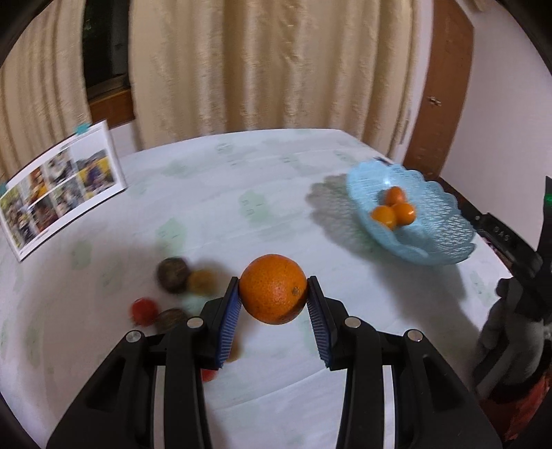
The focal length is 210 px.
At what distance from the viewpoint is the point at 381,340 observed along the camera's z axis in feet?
0.223

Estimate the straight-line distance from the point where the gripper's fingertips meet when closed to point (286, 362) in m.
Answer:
0.083

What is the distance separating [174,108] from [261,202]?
499mm

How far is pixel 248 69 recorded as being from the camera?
0.482m

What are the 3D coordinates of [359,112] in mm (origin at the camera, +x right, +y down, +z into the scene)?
(371, -500, 769)

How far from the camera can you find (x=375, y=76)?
2.260ft

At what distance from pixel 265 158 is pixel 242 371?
368mm

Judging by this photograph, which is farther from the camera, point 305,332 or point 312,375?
point 305,332

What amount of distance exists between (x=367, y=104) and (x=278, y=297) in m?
0.951

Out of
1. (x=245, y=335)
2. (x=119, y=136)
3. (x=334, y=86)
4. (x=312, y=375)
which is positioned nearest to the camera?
(x=312, y=375)

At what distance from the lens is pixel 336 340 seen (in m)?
0.070

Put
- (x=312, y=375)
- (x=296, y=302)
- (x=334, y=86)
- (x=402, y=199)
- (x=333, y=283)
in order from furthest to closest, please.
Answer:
(x=334, y=86) → (x=402, y=199) → (x=333, y=283) → (x=312, y=375) → (x=296, y=302)

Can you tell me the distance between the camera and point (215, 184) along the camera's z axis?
1.097 ft

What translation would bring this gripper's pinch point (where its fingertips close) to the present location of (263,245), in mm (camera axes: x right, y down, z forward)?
(-12, -14, 117)

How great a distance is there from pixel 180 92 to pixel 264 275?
0.641 m

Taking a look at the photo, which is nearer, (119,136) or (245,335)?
(245,335)

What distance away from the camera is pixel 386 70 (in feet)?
2.104

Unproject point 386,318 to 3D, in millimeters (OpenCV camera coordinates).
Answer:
(117, 93, 183)

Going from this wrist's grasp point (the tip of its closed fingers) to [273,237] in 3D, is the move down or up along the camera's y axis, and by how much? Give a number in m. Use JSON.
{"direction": "up", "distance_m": 0.024}

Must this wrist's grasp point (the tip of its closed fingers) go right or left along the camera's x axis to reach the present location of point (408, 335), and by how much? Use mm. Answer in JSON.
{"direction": "right", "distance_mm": 52}

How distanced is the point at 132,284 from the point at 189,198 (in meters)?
0.159

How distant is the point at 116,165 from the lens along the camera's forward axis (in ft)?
0.968

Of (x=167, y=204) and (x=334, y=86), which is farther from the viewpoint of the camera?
(x=334, y=86)

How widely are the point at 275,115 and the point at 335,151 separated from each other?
1.119 feet

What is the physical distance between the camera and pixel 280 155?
0.420 metres

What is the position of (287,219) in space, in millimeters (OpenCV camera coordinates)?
(18, -12, 284)

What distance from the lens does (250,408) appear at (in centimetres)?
12.3
